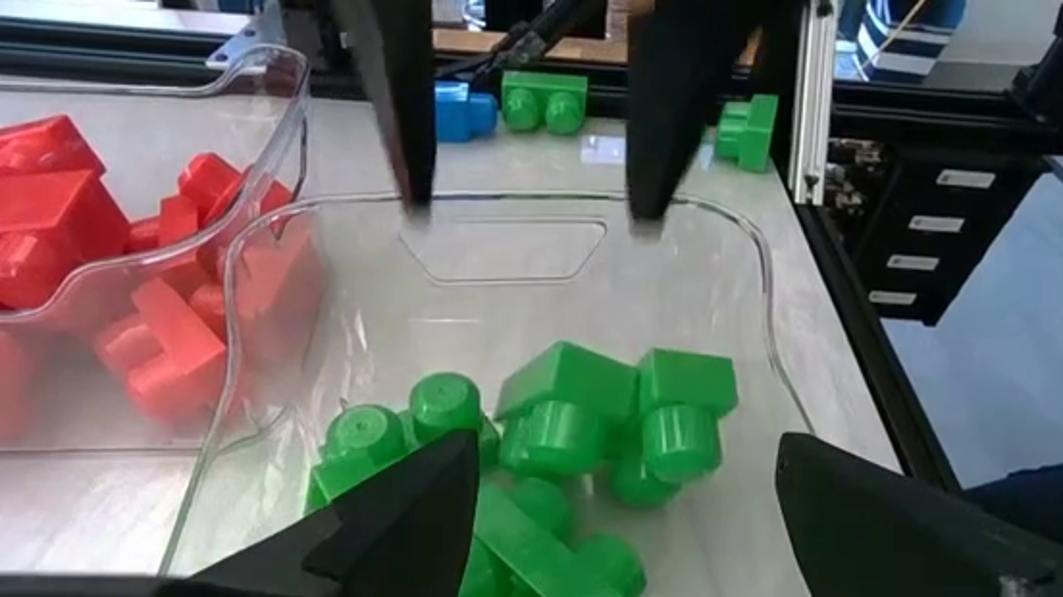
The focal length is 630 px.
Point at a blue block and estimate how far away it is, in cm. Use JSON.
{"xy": [466, 108], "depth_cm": 44.8}
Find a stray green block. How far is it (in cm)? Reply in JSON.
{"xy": [746, 124], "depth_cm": 44.6}
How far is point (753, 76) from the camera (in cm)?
45.4
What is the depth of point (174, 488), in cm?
25.2
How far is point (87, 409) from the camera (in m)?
0.239
